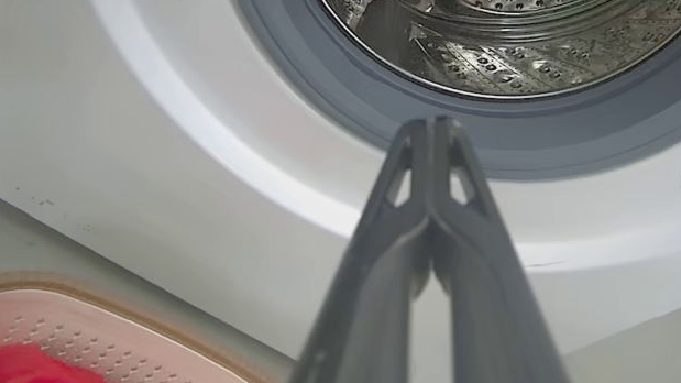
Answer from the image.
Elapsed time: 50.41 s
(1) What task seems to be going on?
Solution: Loading or unloading laundry
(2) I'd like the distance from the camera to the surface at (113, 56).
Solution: 14.7 inches
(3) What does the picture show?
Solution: A grey gripper in front of a white front-loading washing machine with its drum in view, and a pink basket holding something red at the lower left.
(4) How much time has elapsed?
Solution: The elapsed time is 50.41 s.
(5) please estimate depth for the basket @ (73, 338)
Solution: 17.5 inches
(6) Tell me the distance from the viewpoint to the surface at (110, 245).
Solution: 21.4 inches
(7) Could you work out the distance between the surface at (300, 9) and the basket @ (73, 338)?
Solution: 11.2 inches
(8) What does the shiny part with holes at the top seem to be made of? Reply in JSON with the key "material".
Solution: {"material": "metal"}
